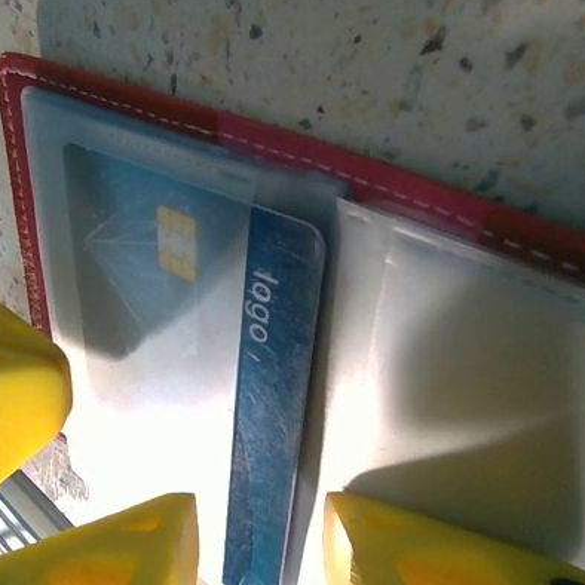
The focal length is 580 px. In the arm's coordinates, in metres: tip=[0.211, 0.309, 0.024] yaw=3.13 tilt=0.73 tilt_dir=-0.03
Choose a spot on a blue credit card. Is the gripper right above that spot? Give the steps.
Blue credit card: at (272, 389)
Going straight down, the gripper lands at: (286, 499)
Error right in the picture ≈ -0.003 m
Error up in the picture ≈ 0.021 m
Picture right, in the arm's axes = (cos(yaw), sin(yaw)) = (cos(3.13), sin(3.13)) = (-1.000, 0.012)
Picture up, in the arm's axes = (-sin(yaw), cos(yaw)) = (-0.012, -1.000)
Move = error right × picture right + error up × picture up = -0.003 × (-1.000, 0.012) + 0.021 × (-0.012, -1.000) = (0.003, -0.021) m
New position = tip + move = (0.211, 0.309) + (0.003, -0.021) = (0.214, 0.288) m
Distance to move = √(0.003² + (-0.021)²) = 0.021 m
Lined up (within 0.02 m)? 0.021 ≥ 0.02, so no
